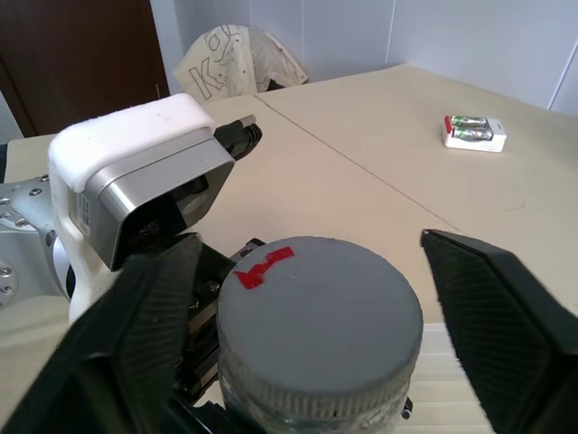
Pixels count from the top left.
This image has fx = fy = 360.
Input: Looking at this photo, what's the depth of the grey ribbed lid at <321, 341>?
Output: ~7.3 centimeters
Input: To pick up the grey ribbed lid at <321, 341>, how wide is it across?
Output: ~4.6 centimeters
